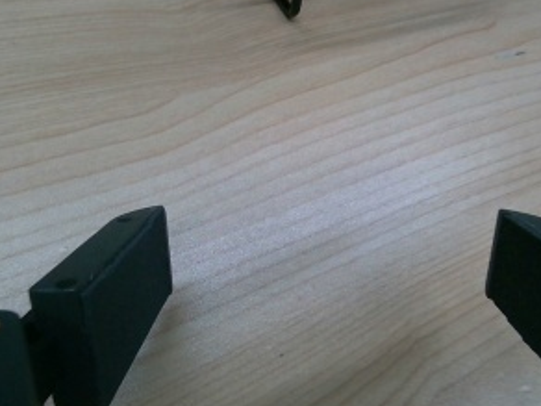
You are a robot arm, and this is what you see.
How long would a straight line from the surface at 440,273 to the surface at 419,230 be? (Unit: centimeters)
1.5
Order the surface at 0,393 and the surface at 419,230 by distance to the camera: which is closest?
surface at 0,393
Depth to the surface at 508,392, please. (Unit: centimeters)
10.4
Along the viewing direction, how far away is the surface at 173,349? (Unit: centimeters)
10.4
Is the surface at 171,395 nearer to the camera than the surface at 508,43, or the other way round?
surface at 171,395
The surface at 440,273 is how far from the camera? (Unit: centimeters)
12.0
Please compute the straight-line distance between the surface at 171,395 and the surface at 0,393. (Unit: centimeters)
5.5
